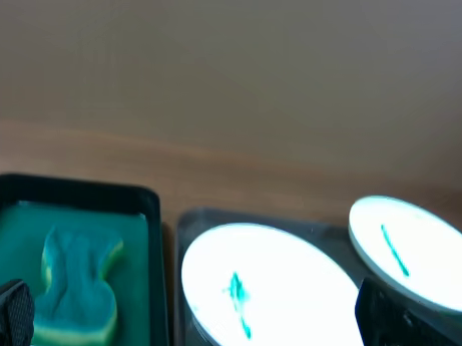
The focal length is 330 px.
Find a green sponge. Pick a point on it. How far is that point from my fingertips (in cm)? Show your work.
Where the fingertips would meet: at (191, 296), depth: about 9.5 cm
Green sponge: at (75, 316), depth: about 24.3 cm
Ahead = object depth - fingertip depth = 24.3 - 9.5 = 14.8 cm
Right of the fingertips: about -8.9 cm
Down from the fingertips: about 6.8 cm
Straight-line distance = sqrt(ahead^2 + right^2 + down^2) = sqrt(14.8^2 + (-8.9)^2 + 6.8^2) = 18.6 cm
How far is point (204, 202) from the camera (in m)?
0.476
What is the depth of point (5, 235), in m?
0.335
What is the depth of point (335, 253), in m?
0.427
